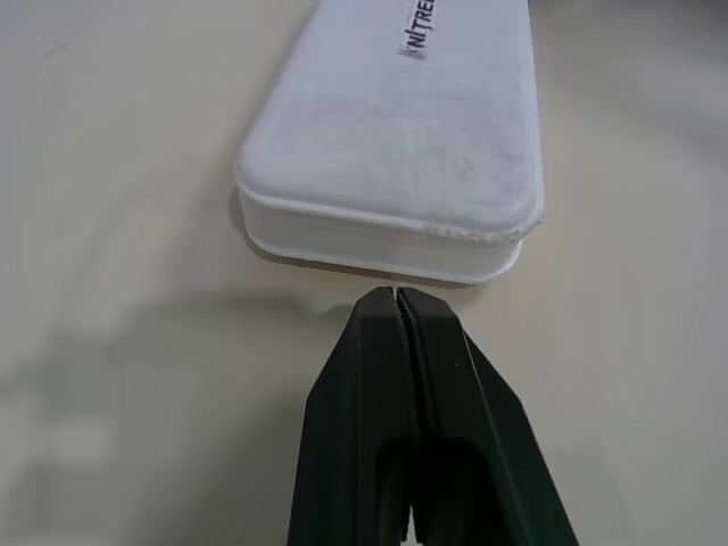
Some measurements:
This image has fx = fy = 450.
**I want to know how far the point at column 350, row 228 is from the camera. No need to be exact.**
0.11 m

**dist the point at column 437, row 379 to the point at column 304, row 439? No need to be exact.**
0.02 m

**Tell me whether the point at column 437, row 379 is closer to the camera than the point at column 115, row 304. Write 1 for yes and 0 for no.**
1

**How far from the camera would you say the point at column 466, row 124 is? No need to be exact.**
0.12 m

